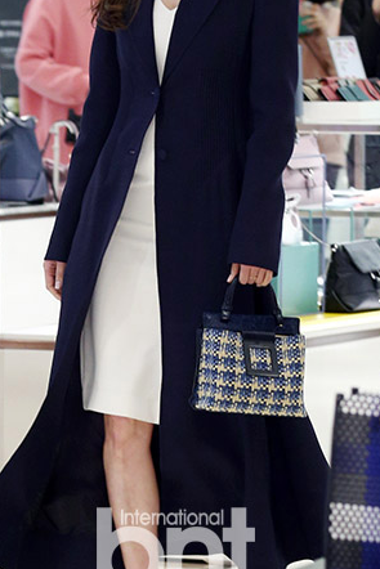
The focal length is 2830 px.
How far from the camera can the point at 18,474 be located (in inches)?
232

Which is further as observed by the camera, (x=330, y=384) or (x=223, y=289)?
(x=330, y=384)

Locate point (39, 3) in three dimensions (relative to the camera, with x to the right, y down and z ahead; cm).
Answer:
(-62, -116, 1165)

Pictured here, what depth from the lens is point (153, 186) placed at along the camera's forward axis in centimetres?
565

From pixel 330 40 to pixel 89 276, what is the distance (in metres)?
3.54

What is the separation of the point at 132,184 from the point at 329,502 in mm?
2138

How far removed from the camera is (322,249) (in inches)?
313

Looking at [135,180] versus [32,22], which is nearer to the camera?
[135,180]

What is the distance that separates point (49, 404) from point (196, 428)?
31 centimetres

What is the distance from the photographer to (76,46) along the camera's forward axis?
38.6 feet

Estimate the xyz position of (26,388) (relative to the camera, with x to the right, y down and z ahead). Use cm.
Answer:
(-43, 27, 741)

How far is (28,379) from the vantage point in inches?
292

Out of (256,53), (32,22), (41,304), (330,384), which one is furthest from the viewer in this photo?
(32,22)

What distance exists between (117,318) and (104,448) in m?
0.32

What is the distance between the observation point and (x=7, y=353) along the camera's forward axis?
24.3ft

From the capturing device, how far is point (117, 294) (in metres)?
5.71

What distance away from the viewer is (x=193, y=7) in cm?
562

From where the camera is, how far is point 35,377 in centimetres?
740

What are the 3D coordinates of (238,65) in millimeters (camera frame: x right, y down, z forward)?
(98, -438, 5641)

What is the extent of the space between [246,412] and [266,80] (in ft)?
2.13

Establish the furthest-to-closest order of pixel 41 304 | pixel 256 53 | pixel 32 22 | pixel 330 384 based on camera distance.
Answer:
1. pixel 32 22
2. pixel 41 304
3. pixel 330 384
4. pixel 256 53

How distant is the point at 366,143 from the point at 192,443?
2.54 meters

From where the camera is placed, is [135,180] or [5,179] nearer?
[135,180]
